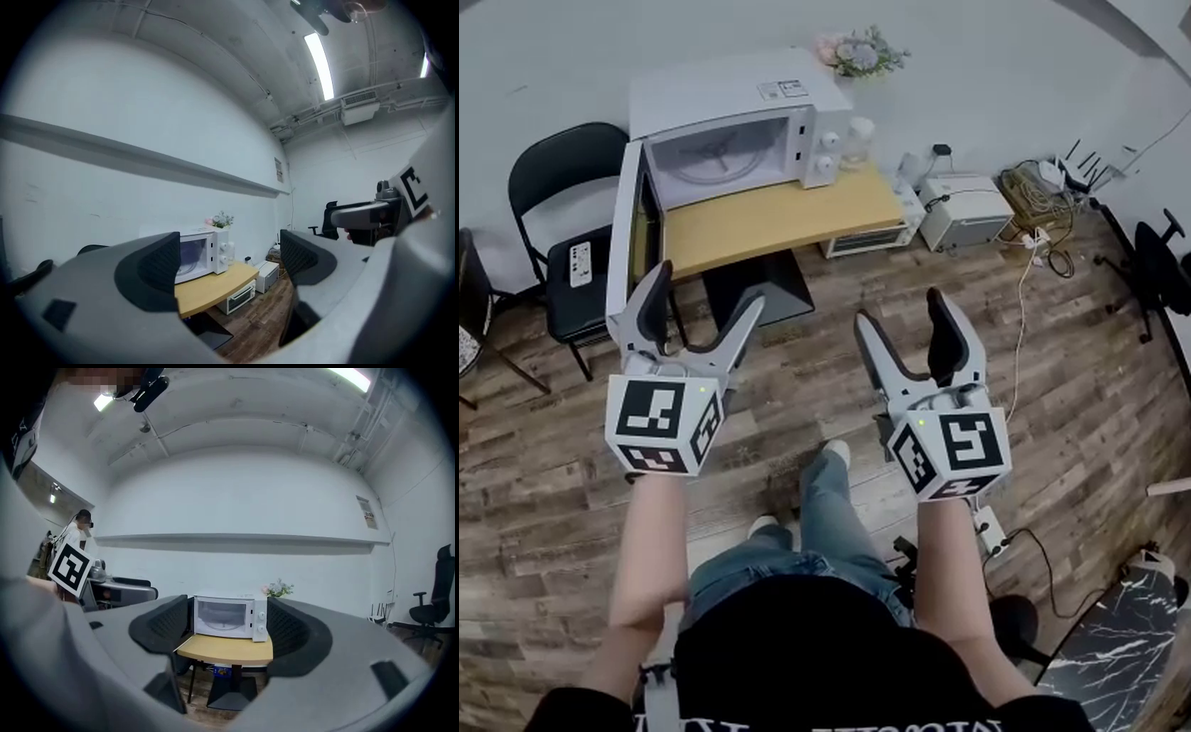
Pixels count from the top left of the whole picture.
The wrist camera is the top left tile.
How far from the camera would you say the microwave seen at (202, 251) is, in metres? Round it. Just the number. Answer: 0.52
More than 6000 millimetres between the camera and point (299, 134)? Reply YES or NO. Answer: NO.
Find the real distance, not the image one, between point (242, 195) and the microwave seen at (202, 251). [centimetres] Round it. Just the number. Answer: 104
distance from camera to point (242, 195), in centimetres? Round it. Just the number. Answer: 150
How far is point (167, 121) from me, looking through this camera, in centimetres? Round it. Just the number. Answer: 78
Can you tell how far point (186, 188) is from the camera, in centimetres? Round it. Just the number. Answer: 96
